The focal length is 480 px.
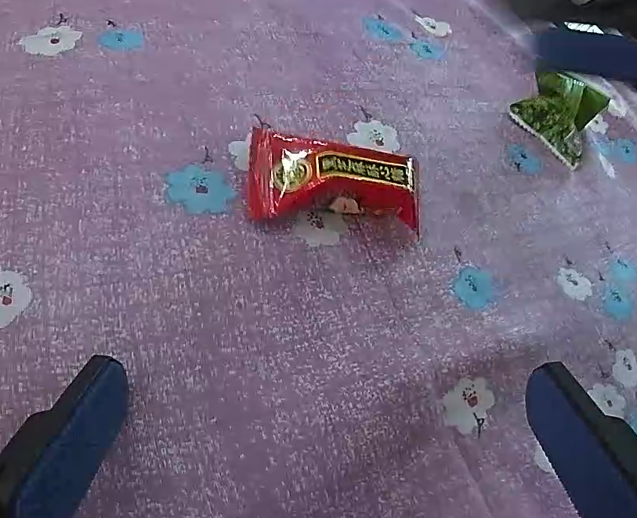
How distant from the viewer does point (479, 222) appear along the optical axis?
193 millimetres

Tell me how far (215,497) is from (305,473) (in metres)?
0.025

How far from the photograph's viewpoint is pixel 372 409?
0.445 feet

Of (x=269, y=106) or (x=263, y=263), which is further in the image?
(x=269, y=106)

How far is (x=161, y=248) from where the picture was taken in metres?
0.141

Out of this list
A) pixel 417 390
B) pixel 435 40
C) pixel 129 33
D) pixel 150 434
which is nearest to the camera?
pixel 150 434

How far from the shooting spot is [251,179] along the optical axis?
0.530 ft

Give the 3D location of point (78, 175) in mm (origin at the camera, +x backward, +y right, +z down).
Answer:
(-144, -80, -26)

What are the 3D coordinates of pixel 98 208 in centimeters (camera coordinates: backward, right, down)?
(-14.1, -7.0, -1.5)

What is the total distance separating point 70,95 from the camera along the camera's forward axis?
0.159 metres

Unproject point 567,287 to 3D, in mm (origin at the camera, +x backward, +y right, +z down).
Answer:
(-190, 108, 14)

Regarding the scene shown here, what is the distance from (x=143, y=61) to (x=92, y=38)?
0.030 metres

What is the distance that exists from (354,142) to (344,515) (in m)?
0.141

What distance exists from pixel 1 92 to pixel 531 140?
26.1cm

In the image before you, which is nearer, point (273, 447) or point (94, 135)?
point (273, 447)

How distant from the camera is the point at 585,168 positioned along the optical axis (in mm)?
249

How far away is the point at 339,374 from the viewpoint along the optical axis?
138 mm

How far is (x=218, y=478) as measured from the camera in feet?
0.367

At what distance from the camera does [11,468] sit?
0.064m

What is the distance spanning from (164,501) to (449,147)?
186 mm

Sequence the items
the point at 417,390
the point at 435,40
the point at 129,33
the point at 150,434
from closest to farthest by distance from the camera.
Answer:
the point at 150,434
the point at 417,390
the point at 129,33
the point at 435,40

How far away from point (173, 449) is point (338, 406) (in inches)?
1.89

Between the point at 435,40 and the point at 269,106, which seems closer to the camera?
the point at 269,106
